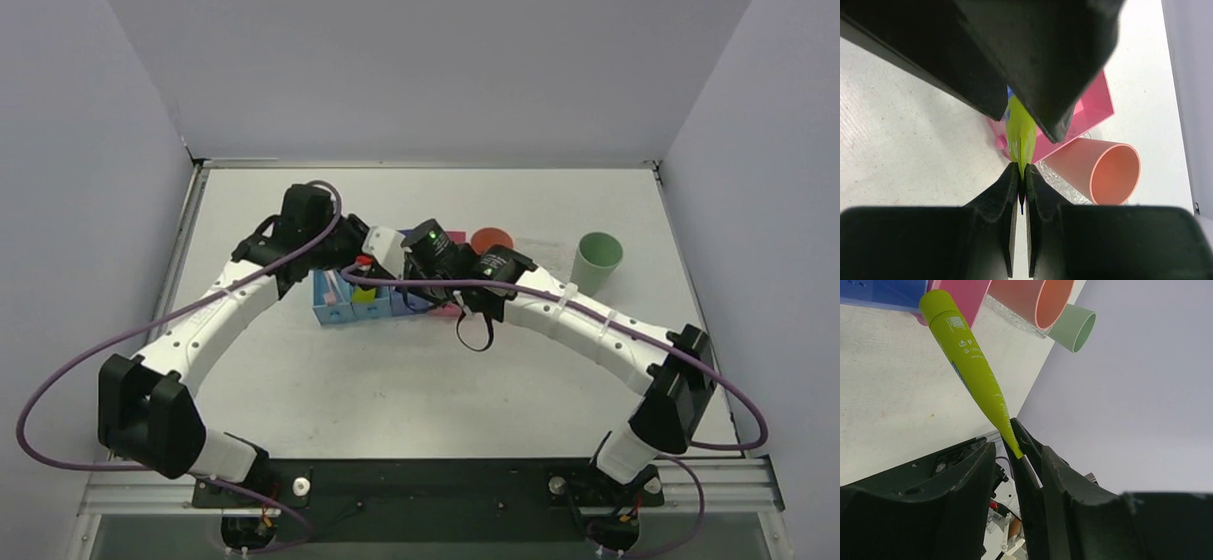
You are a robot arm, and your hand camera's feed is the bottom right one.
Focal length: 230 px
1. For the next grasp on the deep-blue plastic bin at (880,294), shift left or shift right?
The deep-blue plastic bin at (880,294)? left.
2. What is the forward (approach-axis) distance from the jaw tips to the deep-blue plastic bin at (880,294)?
Approx. 11.9 cm.
